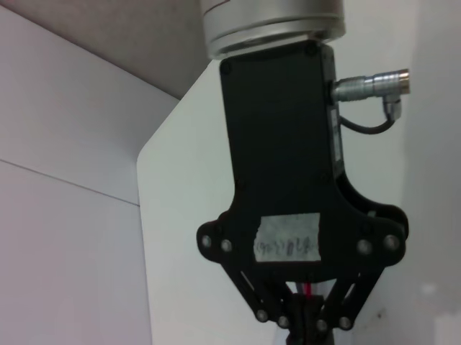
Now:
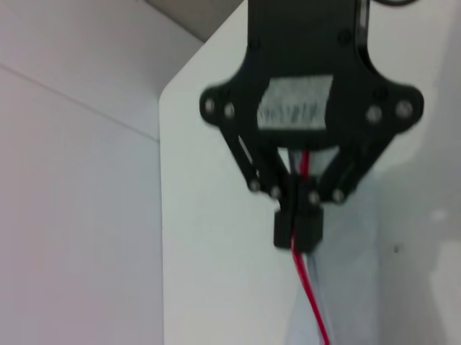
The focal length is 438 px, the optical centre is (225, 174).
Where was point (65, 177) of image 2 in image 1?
[44, 256]
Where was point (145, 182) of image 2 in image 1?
[127, 249]
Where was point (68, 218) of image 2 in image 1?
[49, 299]
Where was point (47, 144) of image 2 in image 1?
[24, 224]
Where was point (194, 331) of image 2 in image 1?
out of view
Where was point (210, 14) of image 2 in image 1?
[181, 73]
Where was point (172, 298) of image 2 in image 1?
out of view
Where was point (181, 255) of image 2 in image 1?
[168, 325]
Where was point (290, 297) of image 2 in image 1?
out of view
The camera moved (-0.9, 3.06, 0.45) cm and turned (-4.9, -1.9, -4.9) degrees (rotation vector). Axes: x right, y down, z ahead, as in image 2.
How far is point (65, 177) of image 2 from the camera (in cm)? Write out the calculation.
In image 1: (44, 256)
Lens distortion: small
Without the rotation = (44, 256) rotated by (4.9, 1.9, 4.9) degrees = (58, 202)
Shift in y = 202 − 177 = 25 px
Pixels from centre = 202 − 174 = 28 px
Depth = (focal length × move down − pixels from centre × move ahead) ÷ shift = (438 × 3.06 − 28 × 0.45) ÷ 25 = (1340.28 − 12.6) ÷ 25 = 1327.68 ÷ 25 = 53.1 cm
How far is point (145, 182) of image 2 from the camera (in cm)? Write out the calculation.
In image 1: (127, 249)
Lens distortion: small
Without the rotation = (127, 249) rotated by (4.9, 1.9, 4.9) degrees = (139, 203)
Shift in y = 203 − 182 = 21 px
Pixels from centre = 203 − 174 = 29 px
Depth = (focal length × move down − pixels from centre × move ahead) ÷ shift = (438 × 3.06 − 29 × 0.45) ÷ 21 = (1340.28 − 13.05) ÷ 21 = 1327.23 ÷ 21 = 63.2 cm
